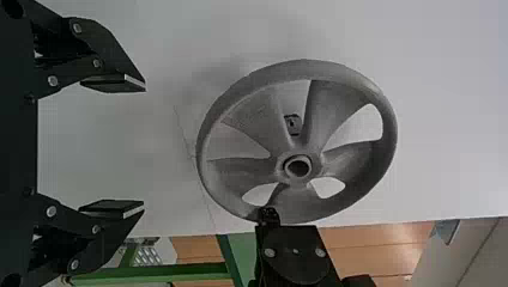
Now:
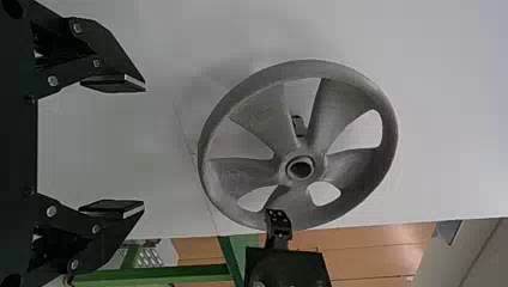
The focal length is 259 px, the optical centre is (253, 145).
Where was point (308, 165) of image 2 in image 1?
[305, 163]
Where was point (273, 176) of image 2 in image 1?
[272, 174]
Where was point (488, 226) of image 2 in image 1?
[486, 226]
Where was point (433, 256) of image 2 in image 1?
[431, 255]
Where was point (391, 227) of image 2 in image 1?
[390, 227]
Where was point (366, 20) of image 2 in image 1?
[364, 22]
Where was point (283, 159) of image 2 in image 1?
[279, 158]
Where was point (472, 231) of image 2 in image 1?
[470, 231]
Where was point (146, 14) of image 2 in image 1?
[146, 15]
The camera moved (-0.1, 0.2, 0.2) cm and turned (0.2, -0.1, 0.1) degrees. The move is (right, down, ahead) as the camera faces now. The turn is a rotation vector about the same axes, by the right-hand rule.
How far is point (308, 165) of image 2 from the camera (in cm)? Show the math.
In image 1: (305, 163)
Lens distortion: small
Without the rotation = (305, 163) rotated by (-0.2, 0.1, -0.1) degrees = (306, 164)
Shift in x = 306 - 308 = -2 px, too small to triangulate
Depth ~ 36.6 cm
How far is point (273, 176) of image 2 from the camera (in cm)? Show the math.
In image 1: (272, 174)
Lens distortion: small
Without the rotation = (272, 174) rotated by (-0.2, 0.1, -0.1) degrees = (273, 175)
Shift in y = 175 - 176 = -1 px, too small to triangulate
Depth ~ 37.5 cm
